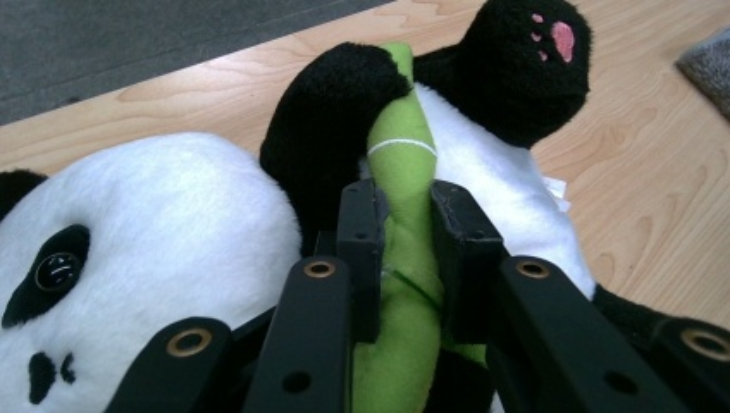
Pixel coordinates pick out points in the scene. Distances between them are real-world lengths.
I want to know how far point x=420, y=302 is from point x=539, y=90. A rough figure will do. Use a full sentence.
From point x=420, y=302 to point x=539, y=90 it is 3 inches.
What's the camera depth reading for the green bamboo stalk at x=405, y=197? A rough figure will do. Use a full sentence.
The green bamboo stalk at x=405, y=197 is at a depth of 4 inches.
How far does the pink sole at x=562, y=42 lie from the point of view of this shot? A rough figure will do. Use a full sentence.
Along the camera's viewing axis, the pink sole at x=562, y=42 is 5 inches out.
I want the depth gap: how far behind point x=319, y=284 is point x=229, y=80? A rough figure will do. Use a full sentence.
Behind point x=319, y=284, at a greater camera distance, sits point x=229, y=80, by 7 inches.
For this photo, is point x=59, y=135 or point x=420, y=302 closer to the camera? Use a full sentence.
Checking point x=59, y=135 against point x=420, y=302, the one with less depth is point x=420, y=302.
